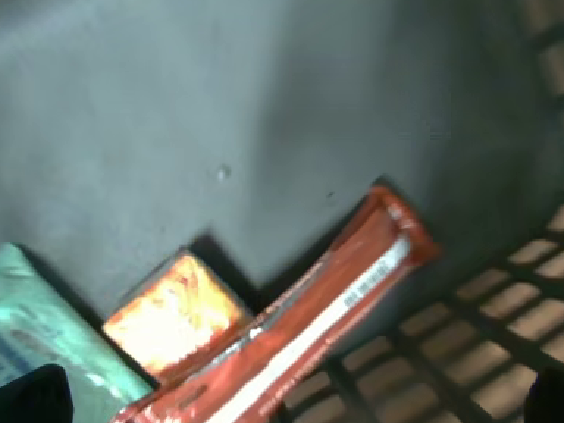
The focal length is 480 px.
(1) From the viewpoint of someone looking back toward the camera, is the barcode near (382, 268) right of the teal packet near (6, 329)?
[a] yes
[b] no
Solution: [b] no
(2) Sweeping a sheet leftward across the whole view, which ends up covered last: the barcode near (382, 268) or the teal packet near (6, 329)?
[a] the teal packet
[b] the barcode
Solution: [a] the teal packet
